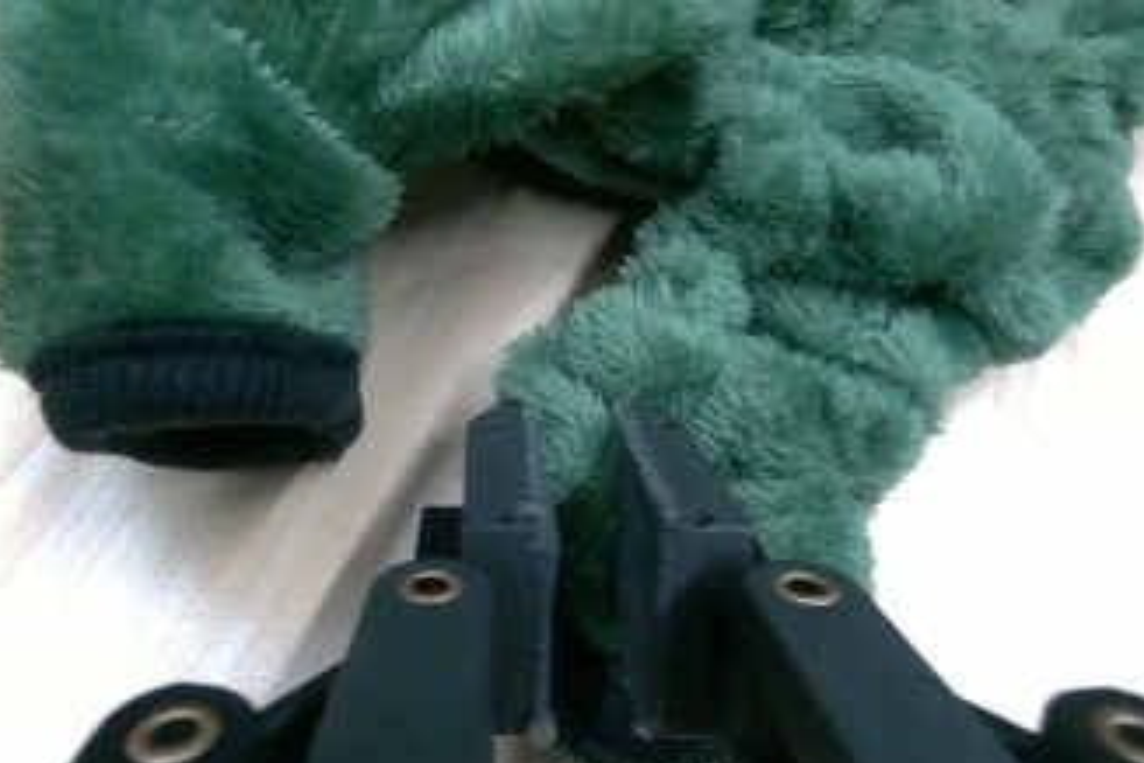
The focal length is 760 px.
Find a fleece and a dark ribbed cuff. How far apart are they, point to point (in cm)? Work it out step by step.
Fleece: pixel (813, 264), depth ≈ 11.0 cm
Dark ribbed cuff: pixel (190, 383), depth ≈ 9.1 cm
Offset across the image ≈ 8.4 cm
Depth offset = 11.0 − 9.1 = 1.9 cm
Total distance = √(offset across the image² + depth offset²) = √(8.4² + 1.9²) = 8.6 cm
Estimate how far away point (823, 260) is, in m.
0.109
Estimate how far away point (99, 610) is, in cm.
10.7
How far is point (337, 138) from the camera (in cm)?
10.0
